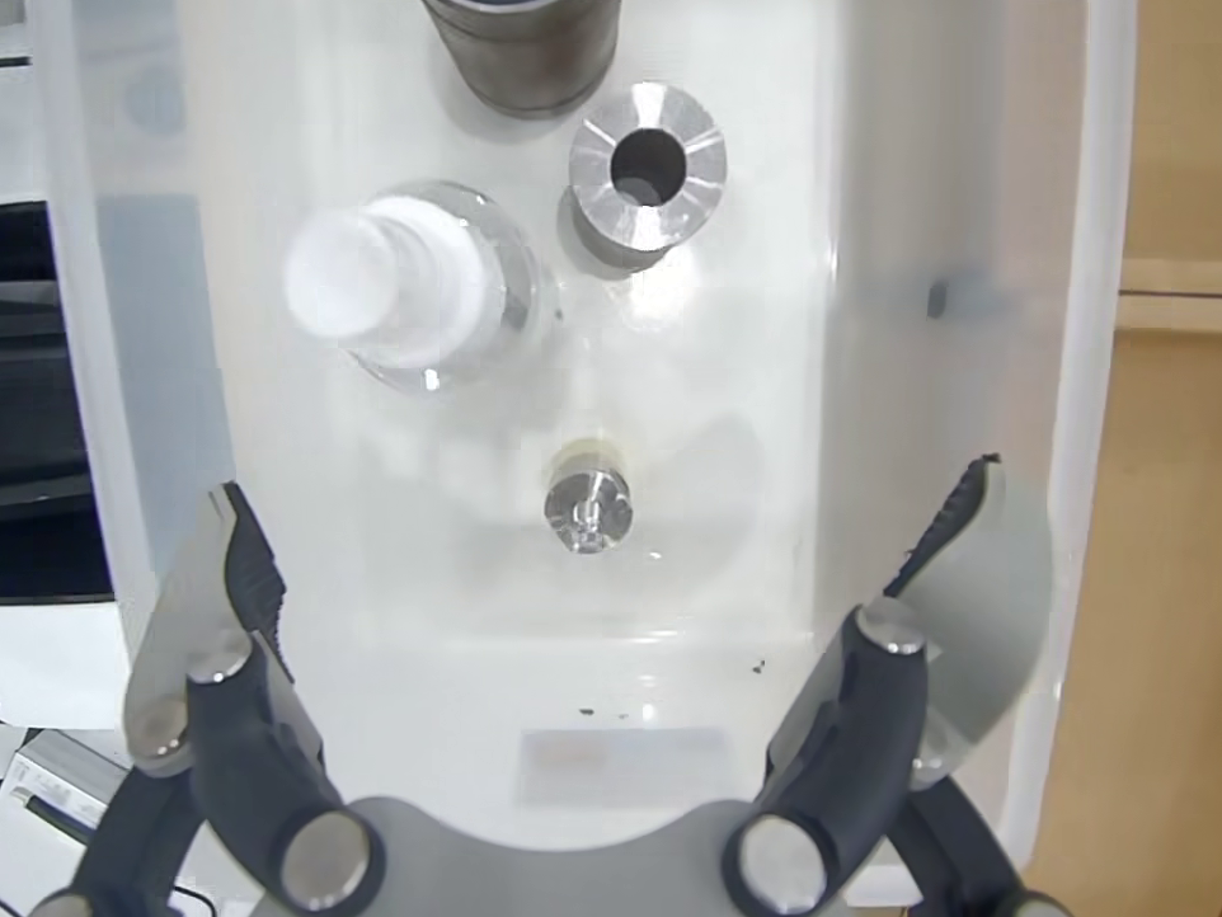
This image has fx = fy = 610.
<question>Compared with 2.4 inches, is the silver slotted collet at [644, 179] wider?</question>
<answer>No</answer>
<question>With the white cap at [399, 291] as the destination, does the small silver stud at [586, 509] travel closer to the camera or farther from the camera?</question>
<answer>Closer</answer>
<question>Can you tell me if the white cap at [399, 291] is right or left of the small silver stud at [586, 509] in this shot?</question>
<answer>Left</answer>
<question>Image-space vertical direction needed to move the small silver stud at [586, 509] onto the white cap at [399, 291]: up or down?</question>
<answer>Up</answer>
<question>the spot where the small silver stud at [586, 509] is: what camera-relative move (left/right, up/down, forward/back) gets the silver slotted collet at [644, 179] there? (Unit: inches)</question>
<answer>0.6 inches to the left, 3.5 inches down, 0.7 inches forward</answer>
